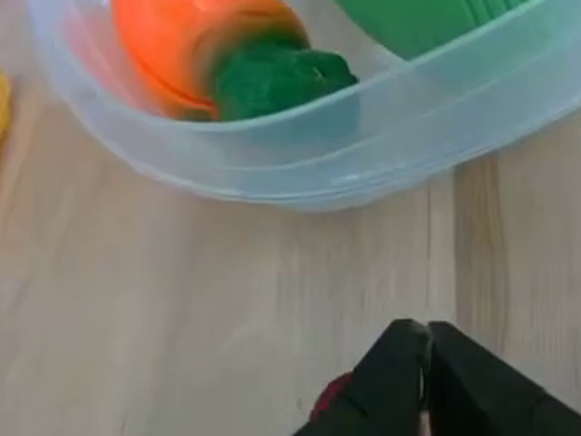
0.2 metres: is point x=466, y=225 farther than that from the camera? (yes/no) No
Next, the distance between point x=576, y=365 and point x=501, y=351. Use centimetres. Roughly 1.6 centimetres
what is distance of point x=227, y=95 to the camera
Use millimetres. Roughly 122 millimetres
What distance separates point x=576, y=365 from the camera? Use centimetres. Roughly 11.1 centimetres
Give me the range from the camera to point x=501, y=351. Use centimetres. Roughly 11.8 centimetres
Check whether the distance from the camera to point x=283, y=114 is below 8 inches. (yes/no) Yes
